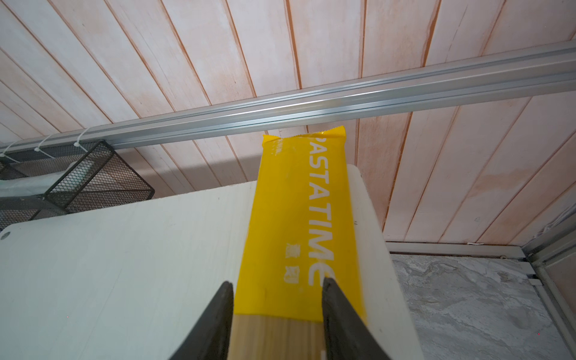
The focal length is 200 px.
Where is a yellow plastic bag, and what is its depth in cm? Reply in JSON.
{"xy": [301, 241], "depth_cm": 13.2}
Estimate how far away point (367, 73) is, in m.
0.243
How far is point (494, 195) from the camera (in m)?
0.338
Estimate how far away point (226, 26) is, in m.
0.235
